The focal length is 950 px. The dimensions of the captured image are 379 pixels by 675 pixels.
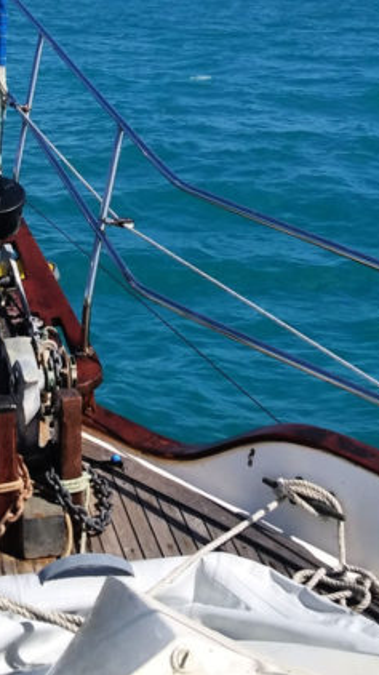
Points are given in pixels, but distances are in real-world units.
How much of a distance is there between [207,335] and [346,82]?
20.0 meters

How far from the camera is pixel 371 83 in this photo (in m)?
28.9

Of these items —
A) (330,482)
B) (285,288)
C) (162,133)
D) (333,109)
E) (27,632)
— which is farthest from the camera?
(333,109)

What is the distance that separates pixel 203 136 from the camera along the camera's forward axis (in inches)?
804

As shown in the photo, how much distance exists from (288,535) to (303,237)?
1.44 metres

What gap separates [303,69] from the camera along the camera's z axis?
104ft

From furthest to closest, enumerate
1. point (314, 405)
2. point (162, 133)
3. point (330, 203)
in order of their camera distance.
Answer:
point (162, 133)
point (330, 203)
point (314, 405)

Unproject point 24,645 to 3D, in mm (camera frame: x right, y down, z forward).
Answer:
(-522, 949, 3139)

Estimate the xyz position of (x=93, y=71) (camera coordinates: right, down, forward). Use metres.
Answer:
(-3.01, -8.39, 29.16)

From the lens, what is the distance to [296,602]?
3.61 metres

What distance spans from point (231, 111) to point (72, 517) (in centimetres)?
2033

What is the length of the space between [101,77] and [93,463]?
24.9 m

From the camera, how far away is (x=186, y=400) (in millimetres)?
9752

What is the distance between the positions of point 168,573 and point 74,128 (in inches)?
682

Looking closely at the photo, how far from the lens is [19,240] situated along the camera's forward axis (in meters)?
6.33

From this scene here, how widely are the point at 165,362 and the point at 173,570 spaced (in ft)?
23.0

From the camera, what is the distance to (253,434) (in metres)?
4.68

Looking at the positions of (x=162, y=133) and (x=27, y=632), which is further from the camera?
(x=162, y=133)

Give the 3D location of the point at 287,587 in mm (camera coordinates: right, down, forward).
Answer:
(352, 904, 3742)

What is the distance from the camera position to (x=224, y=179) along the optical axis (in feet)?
56.7

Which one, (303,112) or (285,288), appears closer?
(285,288)

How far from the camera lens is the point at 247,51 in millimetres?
36384

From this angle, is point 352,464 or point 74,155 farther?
point 74,155
